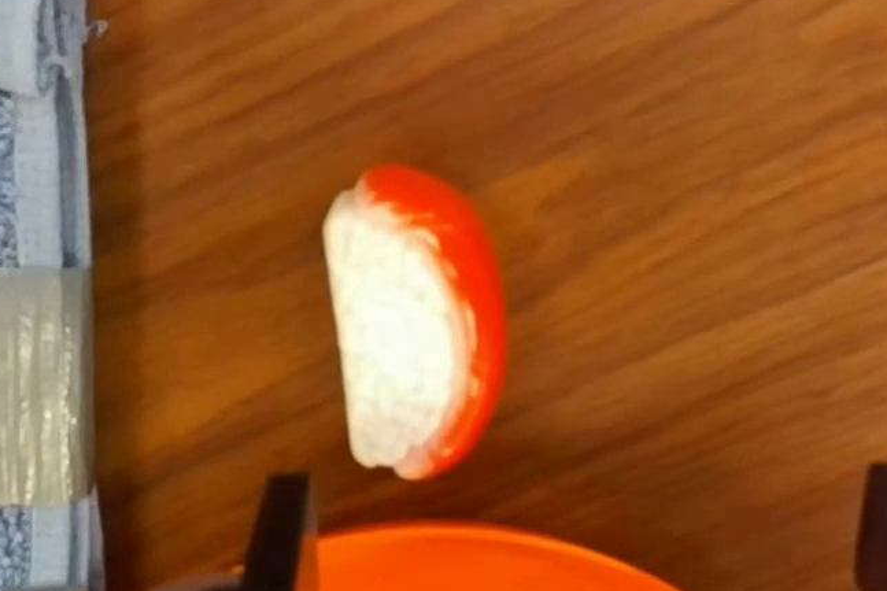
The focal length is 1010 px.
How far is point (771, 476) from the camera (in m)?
0.224
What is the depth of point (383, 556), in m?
0.217
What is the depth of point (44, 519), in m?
0.204
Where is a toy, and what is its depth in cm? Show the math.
Location: (420, 325)
Edges: (399, 164), (440, 473)
Apparent size = sqrt((440 - 399)^2 + (473 - 164)^2) = 312 px
Actual size ≈ 5.7 cm
Distance from the camera = focal length * actual size / apparent size = 1010 * 5.7 / 312 = 18.5 cm
